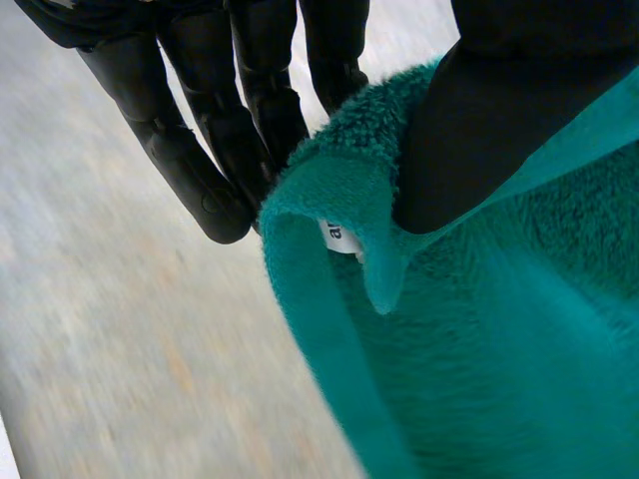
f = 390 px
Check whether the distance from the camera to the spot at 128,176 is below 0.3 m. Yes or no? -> no
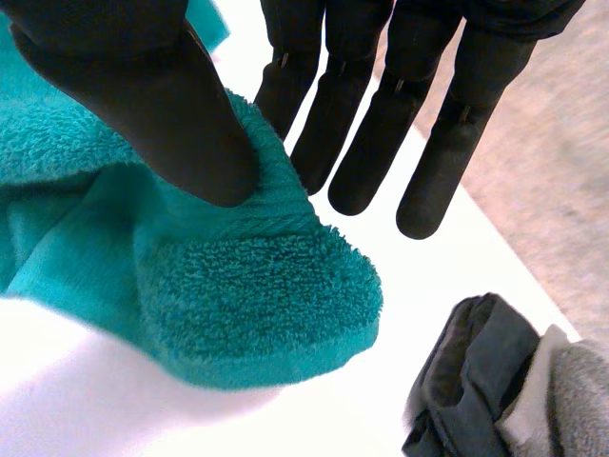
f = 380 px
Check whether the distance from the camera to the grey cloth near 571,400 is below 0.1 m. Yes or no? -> no
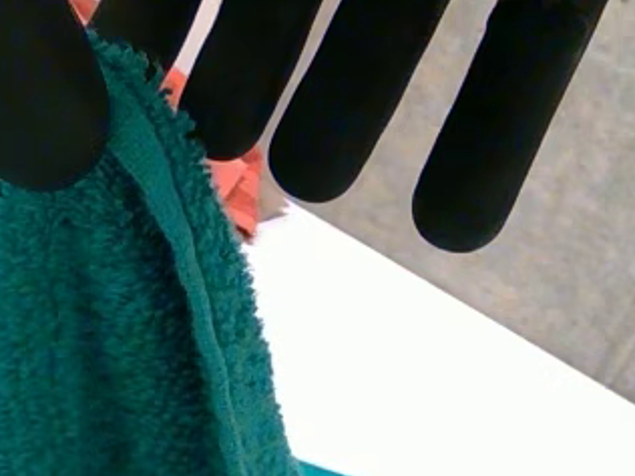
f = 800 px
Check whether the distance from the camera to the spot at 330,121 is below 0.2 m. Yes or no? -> yes
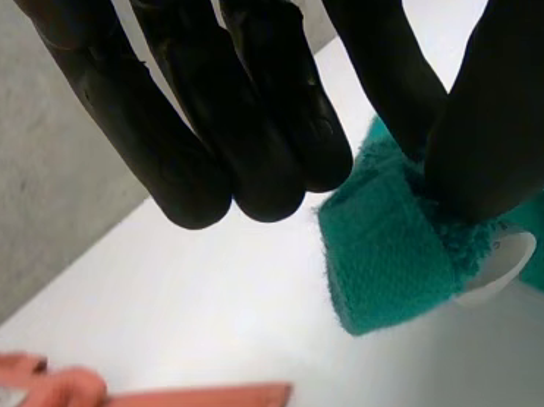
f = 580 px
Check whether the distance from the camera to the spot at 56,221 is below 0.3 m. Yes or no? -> no
